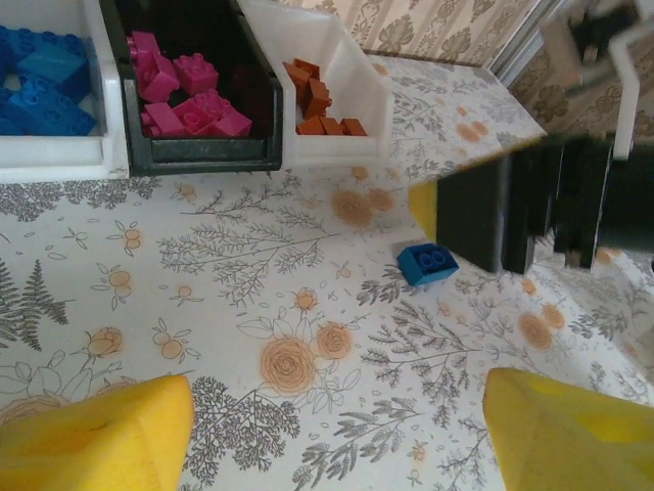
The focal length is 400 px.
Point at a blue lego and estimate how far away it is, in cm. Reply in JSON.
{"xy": [425, 263], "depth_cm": 36.6}
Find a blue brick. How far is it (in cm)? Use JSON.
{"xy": [37, 107], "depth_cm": 27.6}
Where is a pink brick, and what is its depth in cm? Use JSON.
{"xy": [196, 74], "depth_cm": 37.9}
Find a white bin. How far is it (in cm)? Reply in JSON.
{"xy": [31, 159], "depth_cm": 25.1}
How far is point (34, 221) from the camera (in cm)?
26.6
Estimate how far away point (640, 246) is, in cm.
19.2
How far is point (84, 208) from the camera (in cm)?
28.6
